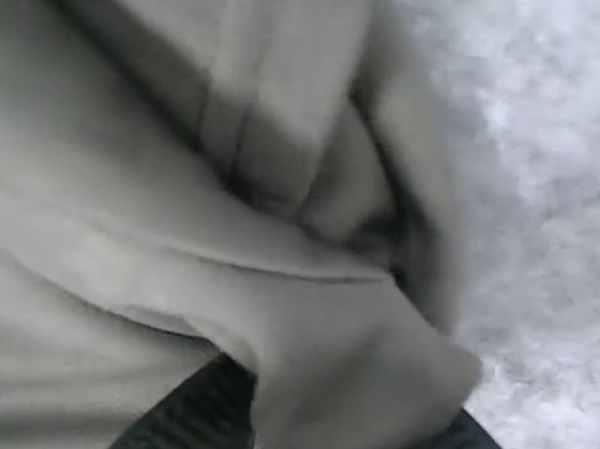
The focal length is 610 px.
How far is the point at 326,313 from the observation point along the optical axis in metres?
0.099

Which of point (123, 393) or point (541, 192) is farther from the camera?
point (123, 393)

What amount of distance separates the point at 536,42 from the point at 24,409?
13.3 centimetres

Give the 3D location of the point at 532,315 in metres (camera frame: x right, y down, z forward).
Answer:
(0.042, 0.016, 0.108)

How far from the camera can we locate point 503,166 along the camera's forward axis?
95 millimetres

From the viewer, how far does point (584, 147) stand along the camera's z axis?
0.091 metres

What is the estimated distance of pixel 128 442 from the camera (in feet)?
0.304

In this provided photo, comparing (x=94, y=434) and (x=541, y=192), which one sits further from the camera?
(x=94, y=434)

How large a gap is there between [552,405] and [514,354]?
1.6 cm

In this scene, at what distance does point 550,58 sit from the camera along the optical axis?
8.5 cm

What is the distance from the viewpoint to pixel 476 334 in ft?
0.365

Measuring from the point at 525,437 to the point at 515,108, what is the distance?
73 millimetres

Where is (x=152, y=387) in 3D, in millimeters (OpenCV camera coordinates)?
(-31, 34, 129)

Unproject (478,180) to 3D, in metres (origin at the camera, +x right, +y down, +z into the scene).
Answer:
(0.029, -0.007, 0.097)

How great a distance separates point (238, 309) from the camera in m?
0.100

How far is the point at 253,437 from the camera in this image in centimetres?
10.0

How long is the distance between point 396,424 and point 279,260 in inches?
1.30

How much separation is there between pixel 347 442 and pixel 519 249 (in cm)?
4.3

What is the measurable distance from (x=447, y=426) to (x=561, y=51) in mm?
60

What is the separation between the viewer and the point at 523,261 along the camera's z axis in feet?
0.336
